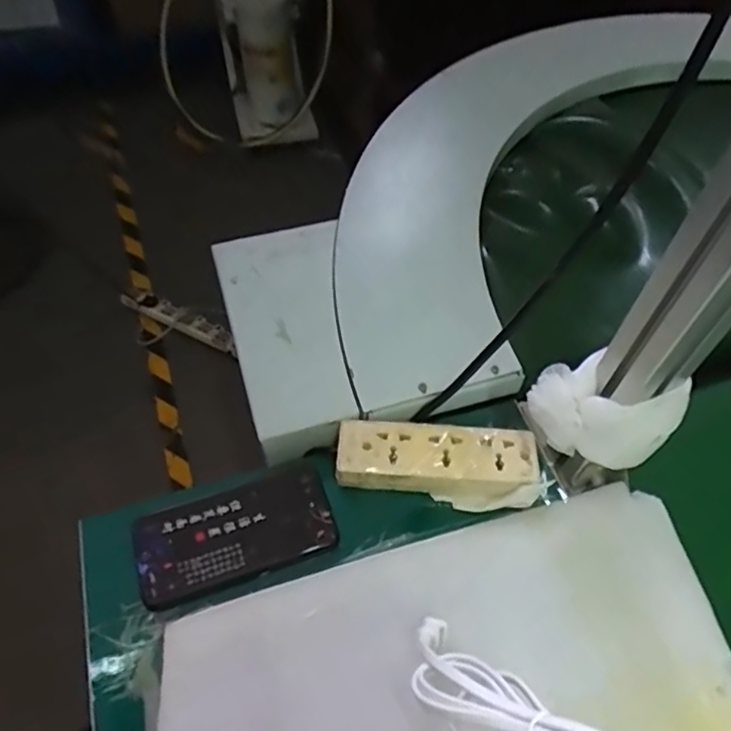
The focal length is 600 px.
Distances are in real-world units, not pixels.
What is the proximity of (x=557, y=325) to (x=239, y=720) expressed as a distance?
1.595 feet

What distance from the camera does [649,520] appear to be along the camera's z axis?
479 mm

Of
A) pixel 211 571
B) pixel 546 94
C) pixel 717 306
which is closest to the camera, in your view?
pixel 717 306

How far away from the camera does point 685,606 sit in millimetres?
456

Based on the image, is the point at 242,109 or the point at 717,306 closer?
the point at 717,306

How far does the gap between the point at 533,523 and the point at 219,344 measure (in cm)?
129.3

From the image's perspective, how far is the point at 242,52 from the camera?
1.594 m

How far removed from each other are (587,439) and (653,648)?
6.62 inches

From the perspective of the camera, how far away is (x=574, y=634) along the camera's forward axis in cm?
45.6

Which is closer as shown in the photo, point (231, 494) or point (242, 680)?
point (242, 680)

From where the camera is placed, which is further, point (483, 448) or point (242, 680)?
point (483, 448)

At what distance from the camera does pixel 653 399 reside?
407 millimetres

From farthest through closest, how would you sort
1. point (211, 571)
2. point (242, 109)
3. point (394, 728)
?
1. point (242, 109)
2. point (211, 571)
3. point (394, 728)

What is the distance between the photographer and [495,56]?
859mm

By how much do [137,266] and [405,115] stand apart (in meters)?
1.406

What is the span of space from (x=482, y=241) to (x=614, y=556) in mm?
367

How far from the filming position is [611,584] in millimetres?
465

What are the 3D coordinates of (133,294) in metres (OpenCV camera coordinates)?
(-0.628, -0.193, 1.620)

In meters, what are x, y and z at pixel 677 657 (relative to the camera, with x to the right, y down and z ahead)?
(0.231, 0.216, 0.444)

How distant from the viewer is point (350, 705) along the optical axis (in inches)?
16.82

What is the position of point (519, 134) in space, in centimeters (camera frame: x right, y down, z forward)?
(20.2, -30.4, 78.8)

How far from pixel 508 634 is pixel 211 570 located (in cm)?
23.4

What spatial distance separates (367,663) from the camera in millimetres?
441
